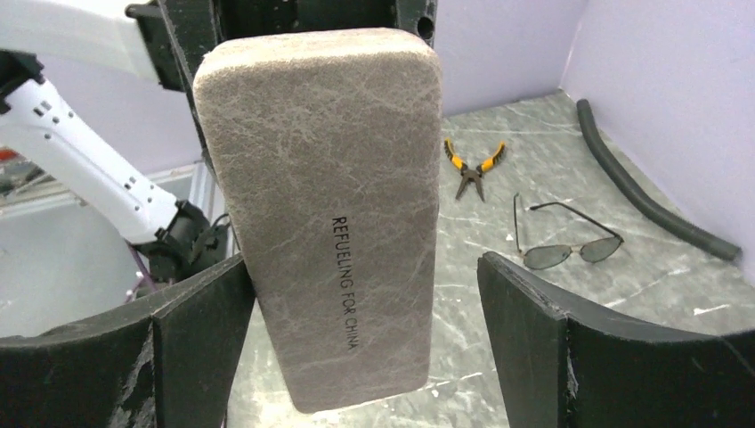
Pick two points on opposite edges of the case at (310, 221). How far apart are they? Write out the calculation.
Actual size ≈ 6.4 cm
Endpoints: (235, 230), (437, 207)
Size in pixels = √((437 - 235)² + (230 - 207)²) = 203 px
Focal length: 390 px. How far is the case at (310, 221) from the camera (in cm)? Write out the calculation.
Depth = focal length × actual size / size in pixels = 390 × 6.4 / 203 = 12.3 cm
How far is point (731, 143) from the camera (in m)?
0.503
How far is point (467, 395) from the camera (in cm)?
46.0
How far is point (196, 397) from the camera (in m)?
0.099
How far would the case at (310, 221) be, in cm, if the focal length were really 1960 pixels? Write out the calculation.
Depth = focal length × actual size / size in pixels = 1960 × 6.4 / 203 = 61.8 cm
